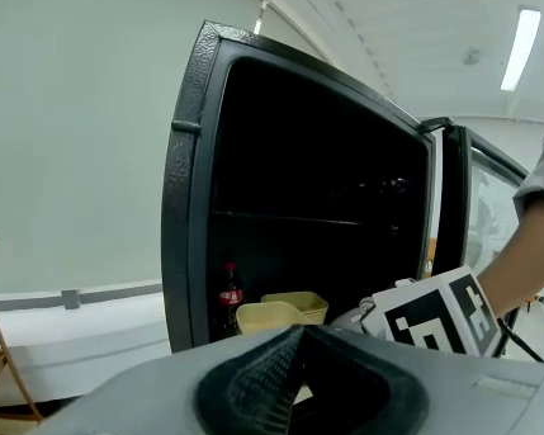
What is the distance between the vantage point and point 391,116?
22.0cm

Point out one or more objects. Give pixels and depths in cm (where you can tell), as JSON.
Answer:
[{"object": "red-capped bottle", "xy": [230, 292], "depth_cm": 41.4}, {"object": "fridge", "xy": [308, 192]}]

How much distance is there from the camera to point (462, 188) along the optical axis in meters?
0.212

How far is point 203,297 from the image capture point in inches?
5.93

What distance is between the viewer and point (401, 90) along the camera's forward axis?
7.343ft

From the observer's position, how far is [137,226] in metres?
0.862

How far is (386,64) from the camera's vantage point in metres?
1.852

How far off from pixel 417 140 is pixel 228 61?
290mm

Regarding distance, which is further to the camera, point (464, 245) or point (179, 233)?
point (464, 245)

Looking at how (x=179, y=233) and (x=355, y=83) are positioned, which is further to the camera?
(x=355, y=83)

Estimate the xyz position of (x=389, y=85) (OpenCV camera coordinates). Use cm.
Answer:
(165.3, -199.3, 222.2)

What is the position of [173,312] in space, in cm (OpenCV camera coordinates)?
(-8.6, 7.8, 14.5)

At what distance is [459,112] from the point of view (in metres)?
1.940

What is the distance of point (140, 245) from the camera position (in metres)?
0.882

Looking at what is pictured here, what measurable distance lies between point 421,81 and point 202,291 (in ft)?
11.052

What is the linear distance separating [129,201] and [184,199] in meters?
0.920

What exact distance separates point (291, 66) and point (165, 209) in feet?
0.581
